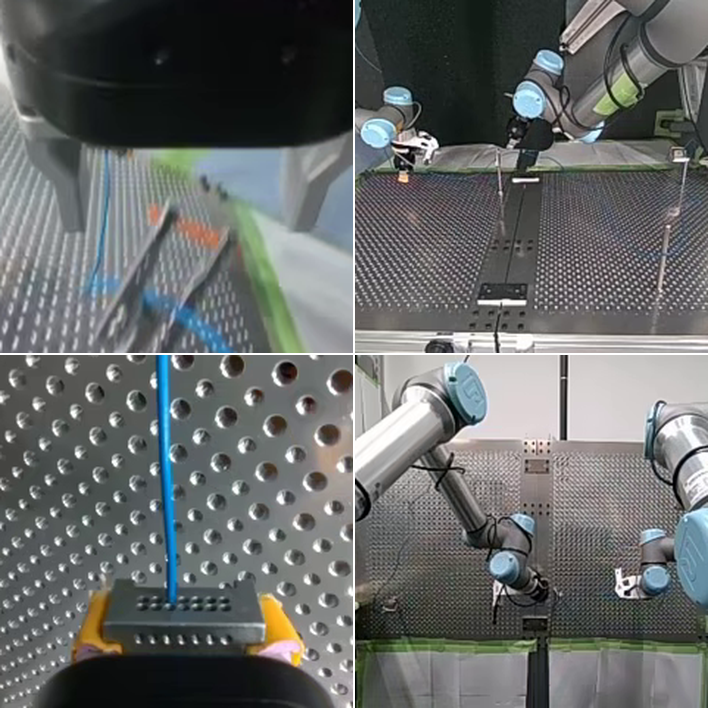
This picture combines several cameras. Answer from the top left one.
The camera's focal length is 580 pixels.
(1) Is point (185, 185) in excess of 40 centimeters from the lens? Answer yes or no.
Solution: Yes.
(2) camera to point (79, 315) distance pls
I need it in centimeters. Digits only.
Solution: 42.1
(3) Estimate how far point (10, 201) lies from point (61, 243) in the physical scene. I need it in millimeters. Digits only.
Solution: 67
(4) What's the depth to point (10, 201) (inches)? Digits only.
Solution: 20.7
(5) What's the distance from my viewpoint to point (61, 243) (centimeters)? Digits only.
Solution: 50.2
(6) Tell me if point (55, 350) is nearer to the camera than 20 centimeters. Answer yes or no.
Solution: No.
